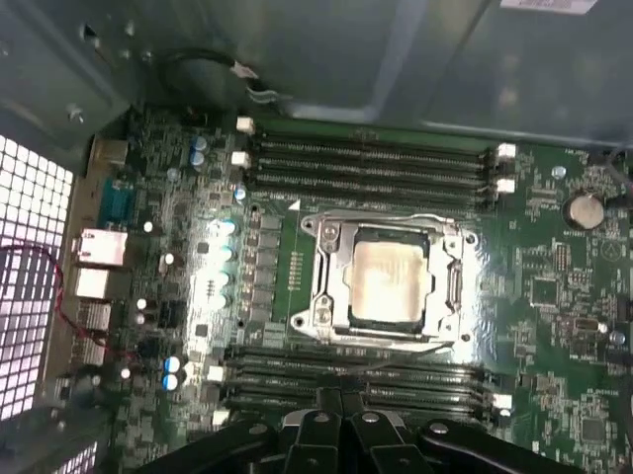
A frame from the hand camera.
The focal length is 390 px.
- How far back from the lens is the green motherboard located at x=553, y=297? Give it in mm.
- around 227 mm
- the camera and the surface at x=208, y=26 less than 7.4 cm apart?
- no
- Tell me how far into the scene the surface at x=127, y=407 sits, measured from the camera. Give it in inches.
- around 8.4 in
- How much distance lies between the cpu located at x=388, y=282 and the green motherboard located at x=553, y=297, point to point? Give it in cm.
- around 10.0 cm
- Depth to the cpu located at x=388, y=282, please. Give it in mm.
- around 218 mm
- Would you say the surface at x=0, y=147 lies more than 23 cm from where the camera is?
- no
